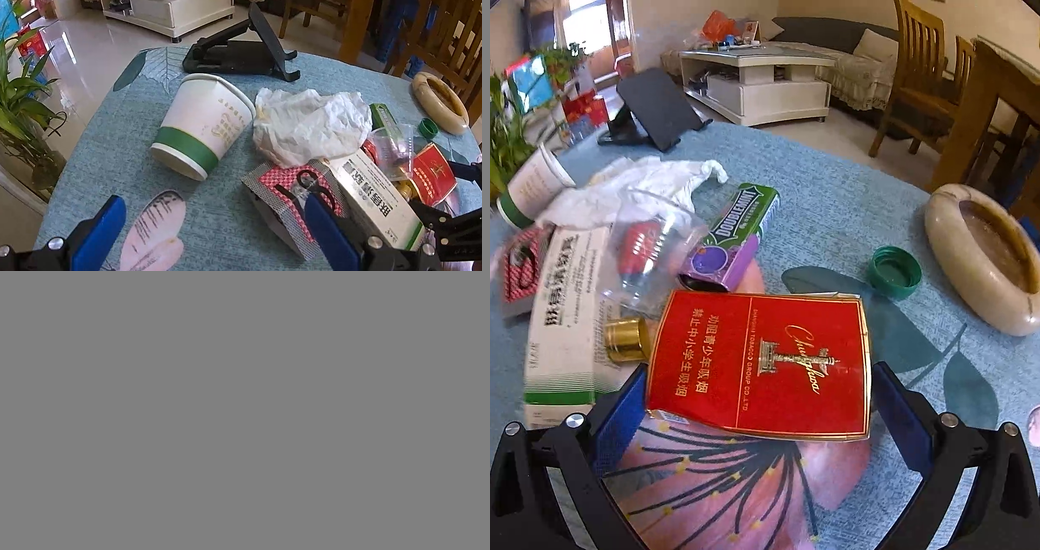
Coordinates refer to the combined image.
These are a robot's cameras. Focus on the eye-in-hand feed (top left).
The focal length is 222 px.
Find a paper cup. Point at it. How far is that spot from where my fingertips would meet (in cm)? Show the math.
Where the fingertips would meet: pixel (215, 190), depth ~ 13.1 cm
Paper cup: pixel (202, 124), depth ~ 15.8 cm
Forward = object depth - fingertip depth = 15.8 - 13.1 = 2.7 cm
Right of the fingertips ~ -1.0 cm
Down from the fingertips ~ -4.1 cm
Straight-line distance = sqrt(forward**2 + right**2 + down**2) = sqrt(2.7**2 + (-1.0)**2 + (-4.1)**2) = 5.0 cm
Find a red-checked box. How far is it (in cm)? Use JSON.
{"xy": [288, 200], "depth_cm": 13.9}
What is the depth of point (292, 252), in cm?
13.9
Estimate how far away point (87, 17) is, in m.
1.96
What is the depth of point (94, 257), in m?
0.07
